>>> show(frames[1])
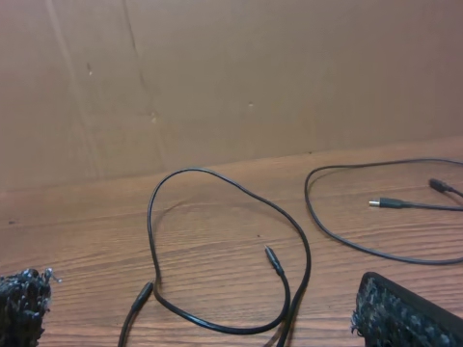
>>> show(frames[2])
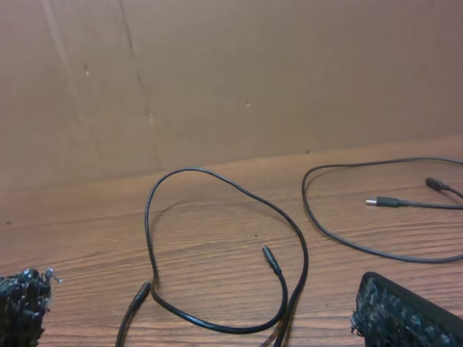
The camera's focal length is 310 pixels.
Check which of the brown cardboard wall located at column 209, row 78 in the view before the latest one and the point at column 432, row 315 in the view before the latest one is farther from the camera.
the brown cardboard wall located at column 209, row 78 in the view before the latest one
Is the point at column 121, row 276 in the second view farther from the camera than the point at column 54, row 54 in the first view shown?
no
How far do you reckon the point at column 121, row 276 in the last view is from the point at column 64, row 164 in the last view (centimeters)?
38.6 centimetres
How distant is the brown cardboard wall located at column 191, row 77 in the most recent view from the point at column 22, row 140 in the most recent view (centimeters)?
39.0 centimetres
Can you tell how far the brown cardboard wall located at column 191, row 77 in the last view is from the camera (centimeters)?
57.1 centimetres
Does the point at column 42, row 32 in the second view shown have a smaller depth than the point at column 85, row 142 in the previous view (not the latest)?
yes
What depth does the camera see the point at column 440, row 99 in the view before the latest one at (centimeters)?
57.7 centimetres
